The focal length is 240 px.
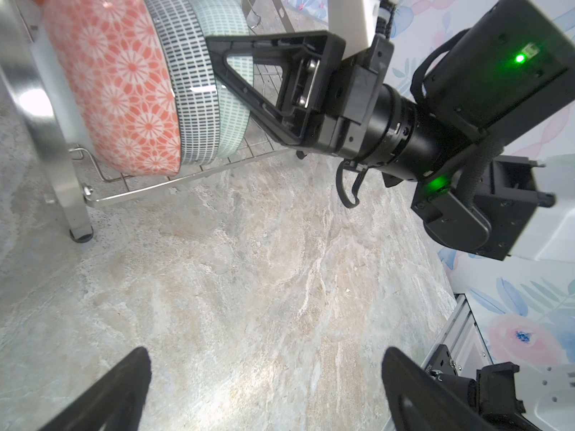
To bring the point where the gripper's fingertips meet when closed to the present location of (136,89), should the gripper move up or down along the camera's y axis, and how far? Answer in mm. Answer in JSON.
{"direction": "up", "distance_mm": 114}

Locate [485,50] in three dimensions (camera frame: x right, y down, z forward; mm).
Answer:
(114, -90, 152)

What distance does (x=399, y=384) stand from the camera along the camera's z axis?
0.09 metres

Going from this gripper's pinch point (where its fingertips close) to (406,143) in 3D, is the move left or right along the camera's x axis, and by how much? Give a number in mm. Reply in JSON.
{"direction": "right", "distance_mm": 101}

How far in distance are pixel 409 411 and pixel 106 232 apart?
242 mm

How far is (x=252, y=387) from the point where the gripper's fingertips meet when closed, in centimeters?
20.1

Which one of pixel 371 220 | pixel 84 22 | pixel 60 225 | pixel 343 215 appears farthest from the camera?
pixel 371 220

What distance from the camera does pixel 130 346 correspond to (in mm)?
195

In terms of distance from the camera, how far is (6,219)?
0.17m

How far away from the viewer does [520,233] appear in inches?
8.01

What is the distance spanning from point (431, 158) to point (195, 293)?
24.8cm

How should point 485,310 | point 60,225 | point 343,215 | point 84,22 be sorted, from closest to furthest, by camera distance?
point 84,22, point 60,225, point 343,215, point 485,310

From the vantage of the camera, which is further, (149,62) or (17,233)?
(17,233)

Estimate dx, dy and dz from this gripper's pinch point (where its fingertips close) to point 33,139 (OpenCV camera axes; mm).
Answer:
(-100, -83, 2)

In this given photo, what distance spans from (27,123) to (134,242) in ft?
0.48

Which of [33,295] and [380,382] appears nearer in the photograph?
[33,295]

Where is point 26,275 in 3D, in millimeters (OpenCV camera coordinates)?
(-197, 42, 166)

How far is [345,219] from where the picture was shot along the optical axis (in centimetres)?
43.7

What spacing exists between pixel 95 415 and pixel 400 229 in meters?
0.58

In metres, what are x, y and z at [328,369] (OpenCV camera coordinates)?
(0.053, 0.191, 0.323)

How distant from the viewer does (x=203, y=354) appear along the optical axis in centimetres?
23.0

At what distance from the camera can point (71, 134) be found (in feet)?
0.43

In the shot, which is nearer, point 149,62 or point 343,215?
point 149,62

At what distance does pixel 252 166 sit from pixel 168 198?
125mm

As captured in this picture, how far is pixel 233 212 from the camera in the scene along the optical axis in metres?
0.29

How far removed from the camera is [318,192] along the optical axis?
41.1 centimetres

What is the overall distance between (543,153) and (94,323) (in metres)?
0.77
